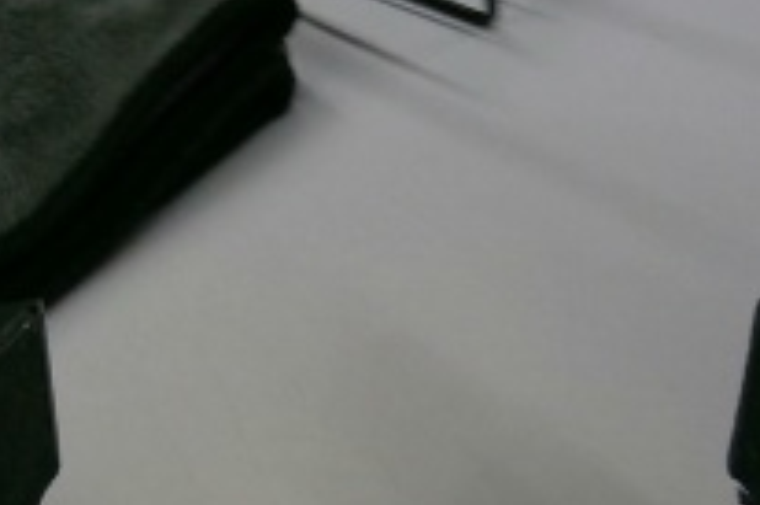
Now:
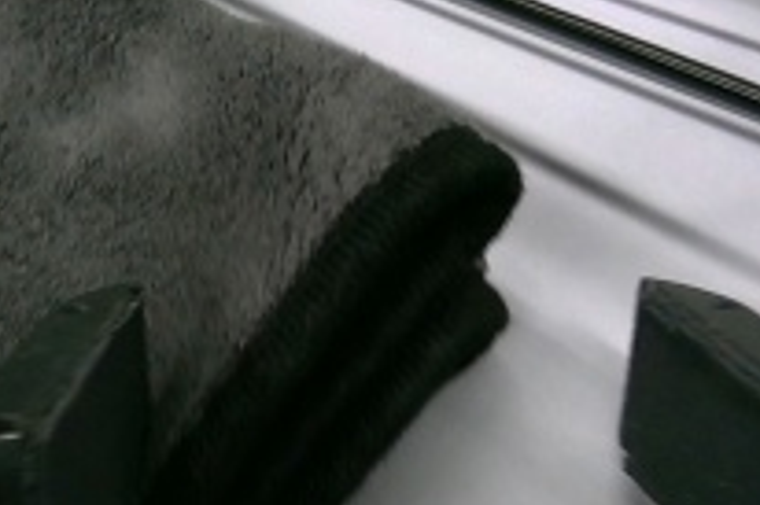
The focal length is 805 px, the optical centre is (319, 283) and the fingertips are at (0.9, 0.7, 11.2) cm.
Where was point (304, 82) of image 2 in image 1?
out of view
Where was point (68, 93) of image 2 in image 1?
out of view
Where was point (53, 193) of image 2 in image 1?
[84, 32]
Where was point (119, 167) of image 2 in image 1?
[119, 21]
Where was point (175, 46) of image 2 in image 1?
out of view
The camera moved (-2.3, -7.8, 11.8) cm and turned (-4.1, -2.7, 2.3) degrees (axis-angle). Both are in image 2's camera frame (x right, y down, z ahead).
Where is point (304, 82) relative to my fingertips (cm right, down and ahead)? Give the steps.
Same point in image 1: out of view, so can't triangulate
Depth by eye ≈ 10.2 cm
Right of the camera = (x − centre x) × depth / focal length = (304 − 319) × 10.2 / 805 = -0.2 cm
Down from the camera = (y − centre y) × depth / focal length = (82 − 283) × 10.2 / 805 = -2.5 cm
From the fingertips = (right, down, depth) − fingertips = (-0.2, -2.5, 10.2) − (0.9, 0.7, 11.2) = (-1.1, -3.2, -1.0) cm
Is that point where the fingertips would close? no
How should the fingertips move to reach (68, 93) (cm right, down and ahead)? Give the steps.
Same point in image 1: out of view, so can't triangulate
Depth by eye ≈ 14.6 cm
Right of the camera = (x − centre x) × depth / focal length = (68 − 319) × 14.6 / 805 = -4.6 cm
Down from the camera = (y − centre y) × depth / focal length = (93 − 283) × 14.6 / 805 = -3.4 cm
From the fingertips = (right, down, depth) − fingertips = (-4.6, -3.4, 14.6) − (0.9, 0.7, 11.2) = (-5.5, -4.1, 3.4) cm
Is that point where the fingertips would close? no
